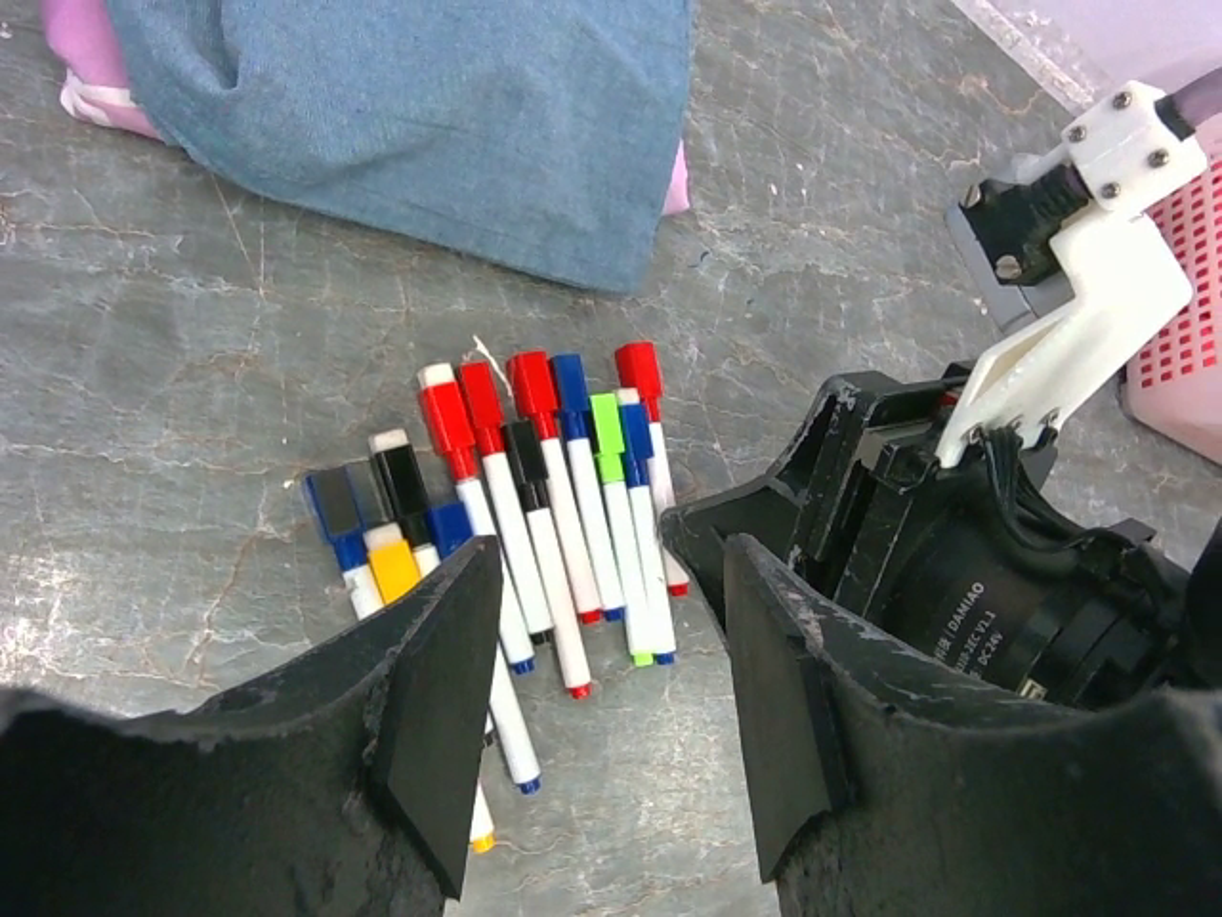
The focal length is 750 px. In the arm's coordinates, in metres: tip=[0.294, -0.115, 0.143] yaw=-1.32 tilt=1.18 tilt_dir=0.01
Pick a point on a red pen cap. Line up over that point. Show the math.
Red pen cap: at (443, 405)
Spot straight below the gripper: (423, 589)
Gap right in the image ≈ 0.000 m
Gap up in the image ≈ 0.063 m
Image right, in the arm's axes = (cos(yaw), sin(yaw)) = (cos(-1.32), sin(-1.32)) = (0.248, -0.969)
Image up, in the arm's axes = (-sin(yaw), cos(yaw)) = (0.969, 0.248)
Move = gap right * image right + gap up * image up = 0.000 * (0.248, -0.969) + 0.063 * (0.969, 0.248) = (0.061, 0.016) m
New position = tip + move = (0.294, -0.115) + (0.061, 0.016) = (0.355, -0.099) m
Length of the move = sqrt(0.061^2 + 0.016^2) = 0.063 m
Lined up before moving (within 0.02 m)? 0.063 >= 0.02, so no
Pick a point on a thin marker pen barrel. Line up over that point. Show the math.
Thin marker pen barrel: at (527, 367)
Spot straight below the gripper: (423, 589)
Gap right in the image ≈ 0.031 m
Gap up in the image ≈ 0.083 m
Image right, in the arm's axes = (cos(yaw), sin(yaw)) = (cos(-1.32), sin(-1.32)) = (0.248, -0.969)
Image up, in the arm's axes = (-sin(yaw), cos(yaw)) = (0.969, 0.248)
Move = gap right * image right + gap up * image up = 0.031 * (0.248, -0.969) + 0.083 * (0.969, 0.248) = (0.088, -0.009) m
New position = tip + move = (0.294, -0.115) + (0.088, -0.009) = (0.382, -0.124) m
Length of the move = sqrt(0.088^2 + (-0.009)^2) = 0.088 m
Lined up before moving (within 0.02 m)? 0.088 >= 0.02, so no
